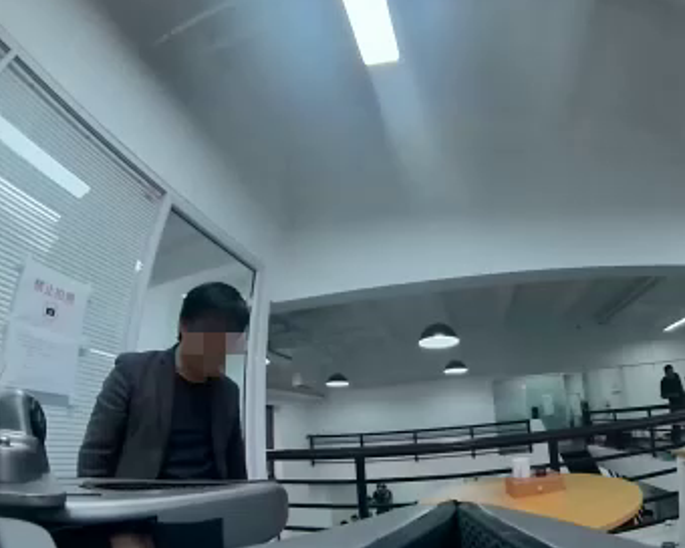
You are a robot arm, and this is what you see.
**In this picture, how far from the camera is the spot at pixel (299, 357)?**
~567.2 centimetres

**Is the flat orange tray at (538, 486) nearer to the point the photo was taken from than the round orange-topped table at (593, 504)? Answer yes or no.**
no

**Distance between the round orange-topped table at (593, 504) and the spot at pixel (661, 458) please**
~423.4 centimetres

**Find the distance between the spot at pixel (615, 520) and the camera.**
~45.5 centimetres

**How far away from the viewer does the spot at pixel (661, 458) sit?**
~217.4 centimetres

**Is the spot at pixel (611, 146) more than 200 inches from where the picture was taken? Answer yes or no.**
no

